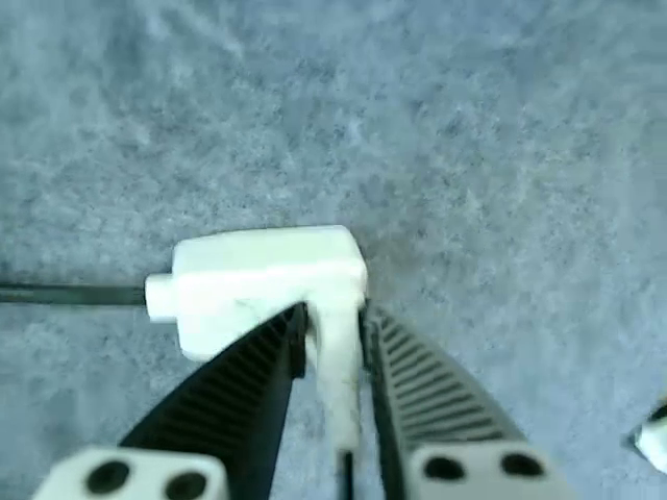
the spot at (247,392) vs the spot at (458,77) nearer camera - the spot at (247,392)
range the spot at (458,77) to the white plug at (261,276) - 8 centimetres
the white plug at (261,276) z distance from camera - 13 centimetres
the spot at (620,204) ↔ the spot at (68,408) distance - 19 centimetres
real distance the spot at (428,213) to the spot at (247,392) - 8 centimetres
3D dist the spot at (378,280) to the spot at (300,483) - 9 centimetres
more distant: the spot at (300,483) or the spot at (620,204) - the spot at (300,483)
